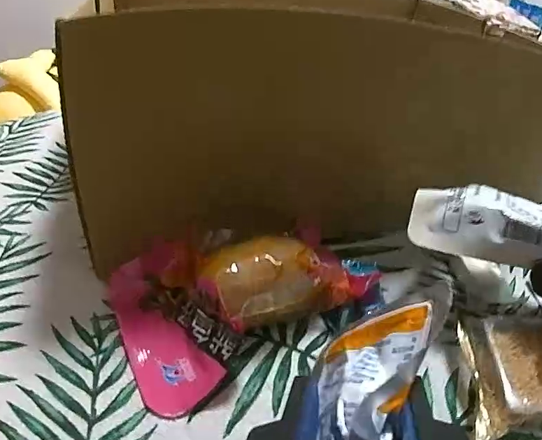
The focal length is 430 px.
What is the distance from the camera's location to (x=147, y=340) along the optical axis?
6.75 inches

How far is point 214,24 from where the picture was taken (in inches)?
5.76

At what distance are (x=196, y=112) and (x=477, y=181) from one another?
0.17 m

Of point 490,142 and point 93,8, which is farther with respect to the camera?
point 490,142

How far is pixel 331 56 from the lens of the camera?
0.17 metres

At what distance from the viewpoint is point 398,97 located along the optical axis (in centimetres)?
18.9

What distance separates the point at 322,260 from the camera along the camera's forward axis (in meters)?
0.19

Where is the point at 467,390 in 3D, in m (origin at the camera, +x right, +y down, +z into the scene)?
(0.082, 0.072, 0.157)

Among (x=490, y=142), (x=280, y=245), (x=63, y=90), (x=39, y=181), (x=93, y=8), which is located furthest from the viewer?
(x=39, y=181)

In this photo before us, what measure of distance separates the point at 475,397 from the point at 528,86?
174 mm

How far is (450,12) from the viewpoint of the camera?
1.151ft

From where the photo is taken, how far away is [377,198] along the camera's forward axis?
0.746 feet

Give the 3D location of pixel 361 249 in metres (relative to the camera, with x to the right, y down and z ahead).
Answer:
(0.050, 0.016, 0.233)

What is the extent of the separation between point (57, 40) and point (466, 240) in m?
0.18

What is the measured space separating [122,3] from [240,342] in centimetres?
30.6

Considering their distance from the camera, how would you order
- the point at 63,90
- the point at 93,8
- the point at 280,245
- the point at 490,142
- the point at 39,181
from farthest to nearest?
the point at 39,181 > the point at 490,142 > the point at 93,8 > the point at 280,245 > the point at 63,90

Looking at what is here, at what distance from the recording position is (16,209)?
0.824 feet

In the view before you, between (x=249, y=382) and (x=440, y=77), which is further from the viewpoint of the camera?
(x=440, y=77)

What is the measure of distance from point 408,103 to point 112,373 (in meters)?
0.18

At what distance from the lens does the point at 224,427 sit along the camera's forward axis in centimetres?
14.3

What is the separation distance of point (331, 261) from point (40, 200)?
20.0cm

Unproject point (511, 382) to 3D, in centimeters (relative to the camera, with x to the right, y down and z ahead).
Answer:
(9.3, 6.3, 13.9)

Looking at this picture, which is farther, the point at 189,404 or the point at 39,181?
the point at 39,181
